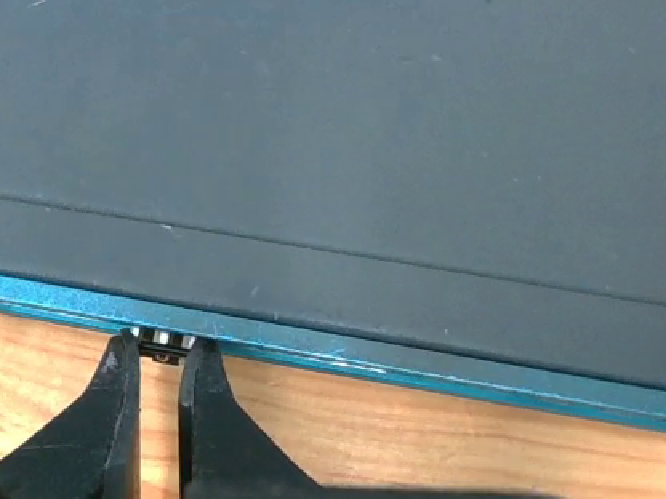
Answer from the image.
The estimated distance from point (x=506, y=219) to the plug near (x=162, y=341) is 7.6 cm.
Between point (x=380, y=98) and point (x=101, y=255), the distance is 7.0 cm.
The distance of point (x=429, y=120) from point (x=24, y=247) is about 9.1 cm.
The plug near (x=162, y=341) has a depth from the camera of 13.5 cm.
